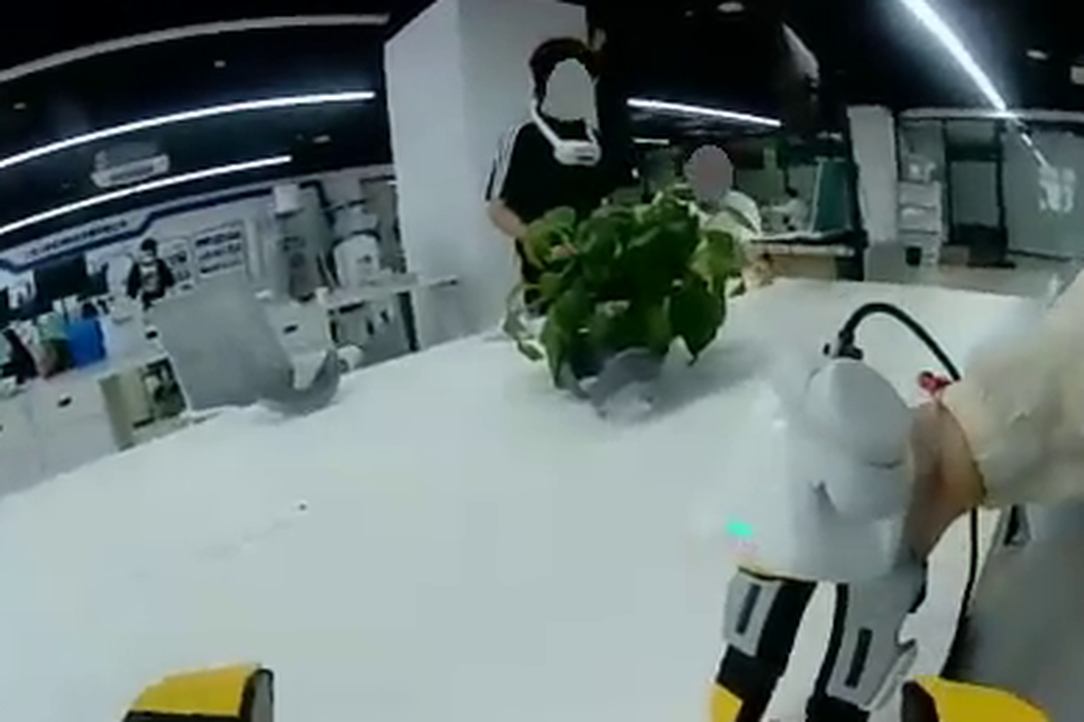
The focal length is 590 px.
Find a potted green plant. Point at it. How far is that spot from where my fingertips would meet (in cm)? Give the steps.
Where the fingertips would meet: pixel (583, 616), depth ≈ 12.4 cm
Potted green plant: pixel (639, 277), depth ≈ 81.1 cm
Ahead = object depth − fingertip depth = 81.1 − 12.4 = 68.7 cm
Right of the fingertips ≈ 6.5 cm
Down from the fingertips ≈ -20.7 cm
Distance = √(ahead² + right² + down²) = √(68.7² + 6.5² + (-20.7)²) = 72.0 cm
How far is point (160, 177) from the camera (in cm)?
411.7
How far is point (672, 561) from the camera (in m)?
0.44
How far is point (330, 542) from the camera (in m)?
0.52
